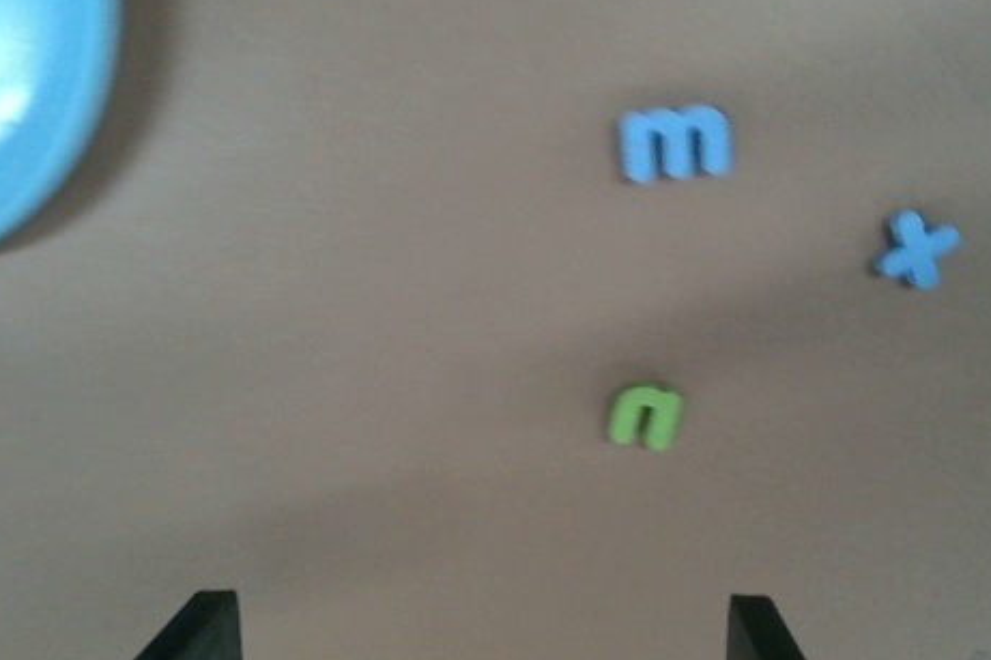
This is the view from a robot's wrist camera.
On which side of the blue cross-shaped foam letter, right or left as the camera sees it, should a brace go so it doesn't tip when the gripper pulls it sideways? left
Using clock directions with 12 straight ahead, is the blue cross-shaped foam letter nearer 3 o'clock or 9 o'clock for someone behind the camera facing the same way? 3 o'clock
